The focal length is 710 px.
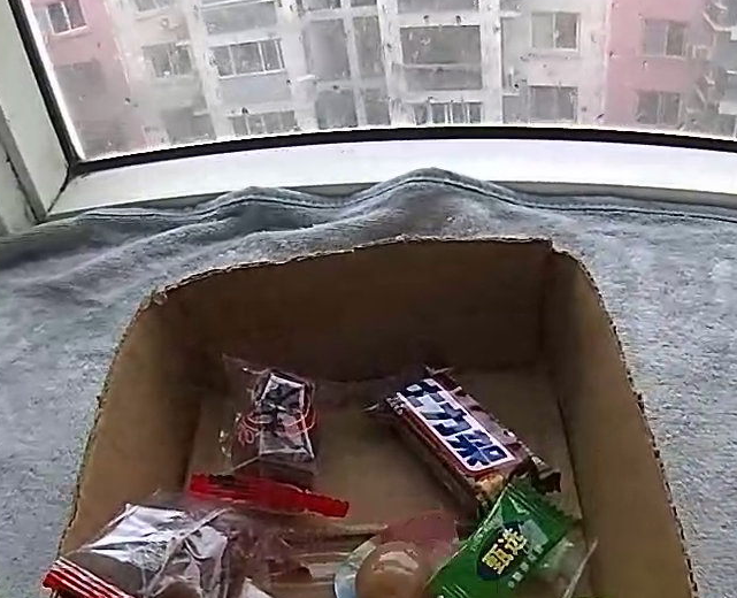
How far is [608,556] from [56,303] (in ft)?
1.11

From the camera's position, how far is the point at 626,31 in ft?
1.22

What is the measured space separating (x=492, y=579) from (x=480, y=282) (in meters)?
0.12

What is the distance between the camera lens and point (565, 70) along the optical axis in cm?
39.5

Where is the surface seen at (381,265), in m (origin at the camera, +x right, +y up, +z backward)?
(0.005, 0.013, -0.279)

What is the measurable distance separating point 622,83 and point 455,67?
9.8 cm

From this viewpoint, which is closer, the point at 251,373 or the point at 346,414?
the point at 251,373

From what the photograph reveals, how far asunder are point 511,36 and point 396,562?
30.2cm

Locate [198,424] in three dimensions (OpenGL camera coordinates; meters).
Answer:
(-0.074, -0.052, -0.296)

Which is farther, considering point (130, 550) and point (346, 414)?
point (346, 414)

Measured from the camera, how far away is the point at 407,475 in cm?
26.4

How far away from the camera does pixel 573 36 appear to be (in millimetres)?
380

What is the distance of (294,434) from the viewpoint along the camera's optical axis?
0.796 ft

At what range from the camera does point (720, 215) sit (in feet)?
1.23

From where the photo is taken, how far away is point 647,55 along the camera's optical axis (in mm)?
377

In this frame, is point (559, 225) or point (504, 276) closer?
point (504, 276)

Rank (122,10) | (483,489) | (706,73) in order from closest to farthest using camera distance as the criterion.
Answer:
(483,489) < (706,73) < (122,10)

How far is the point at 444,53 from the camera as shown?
1.322 ft

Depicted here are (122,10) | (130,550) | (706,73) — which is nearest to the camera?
(130,550)

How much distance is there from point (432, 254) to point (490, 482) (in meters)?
0.09

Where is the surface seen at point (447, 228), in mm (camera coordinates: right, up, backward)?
(42, 39, -380)

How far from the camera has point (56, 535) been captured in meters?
0.27

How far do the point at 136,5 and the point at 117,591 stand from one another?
356 millimetres
